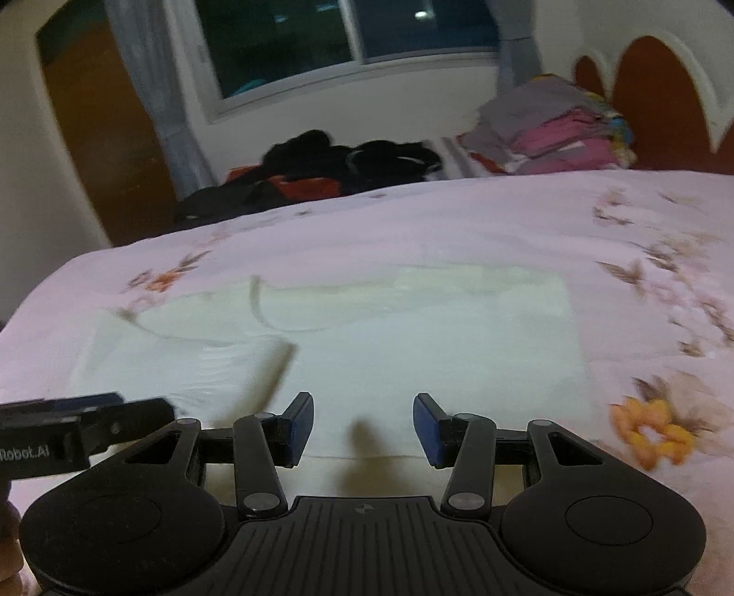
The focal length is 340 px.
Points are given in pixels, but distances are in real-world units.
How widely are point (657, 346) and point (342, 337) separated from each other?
0.830 ft

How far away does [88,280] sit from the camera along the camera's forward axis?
0.495 m

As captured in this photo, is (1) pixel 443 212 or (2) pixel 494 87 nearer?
(1) pixel 443 212

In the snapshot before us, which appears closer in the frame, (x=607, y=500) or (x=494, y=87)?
(x=607, y=500)

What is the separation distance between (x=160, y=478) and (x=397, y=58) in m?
1.987

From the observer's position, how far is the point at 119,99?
4.946 ft

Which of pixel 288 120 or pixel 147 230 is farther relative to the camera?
pixel 147 230

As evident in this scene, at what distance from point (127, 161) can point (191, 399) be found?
7.625 ft

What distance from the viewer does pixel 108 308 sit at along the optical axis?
1.282 ft

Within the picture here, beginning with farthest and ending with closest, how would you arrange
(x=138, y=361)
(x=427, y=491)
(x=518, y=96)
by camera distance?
(x=518, y=96) → (x=138, y=361) → (x=427, y=491)

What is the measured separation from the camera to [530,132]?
1.097 metres

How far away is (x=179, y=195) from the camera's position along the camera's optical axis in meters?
1.789

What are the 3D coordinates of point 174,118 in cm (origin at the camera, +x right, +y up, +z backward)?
(-107.6, 103.2, -156.4)

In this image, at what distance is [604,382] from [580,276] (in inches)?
4.68

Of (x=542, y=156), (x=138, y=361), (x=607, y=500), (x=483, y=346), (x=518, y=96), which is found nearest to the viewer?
(x=607, y=500)

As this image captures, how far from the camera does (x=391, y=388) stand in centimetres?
22.0

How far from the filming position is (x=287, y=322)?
295 millimetres

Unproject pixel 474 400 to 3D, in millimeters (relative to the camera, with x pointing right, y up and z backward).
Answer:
(66, -62, -200)

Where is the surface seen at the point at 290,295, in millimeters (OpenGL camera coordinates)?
(-72, 2, -325)

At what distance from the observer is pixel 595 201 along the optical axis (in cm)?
36.1

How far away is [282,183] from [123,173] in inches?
60.37

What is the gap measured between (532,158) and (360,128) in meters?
0.995

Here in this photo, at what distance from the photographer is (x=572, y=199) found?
37.4cm
